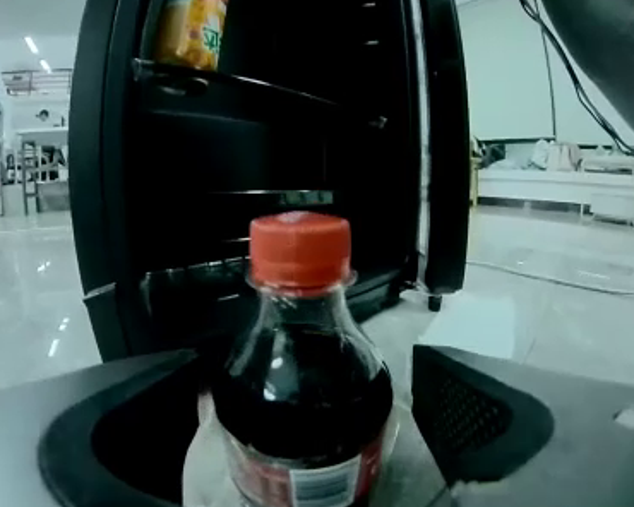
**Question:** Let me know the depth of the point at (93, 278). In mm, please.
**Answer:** 133

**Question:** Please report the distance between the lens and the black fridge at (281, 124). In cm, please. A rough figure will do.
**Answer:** 35

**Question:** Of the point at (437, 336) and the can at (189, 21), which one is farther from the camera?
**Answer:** point at (437, 336)

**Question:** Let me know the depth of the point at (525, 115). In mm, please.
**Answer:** 1981

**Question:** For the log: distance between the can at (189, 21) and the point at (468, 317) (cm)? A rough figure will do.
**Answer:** 48

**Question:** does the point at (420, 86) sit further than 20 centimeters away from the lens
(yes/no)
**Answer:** Yes.

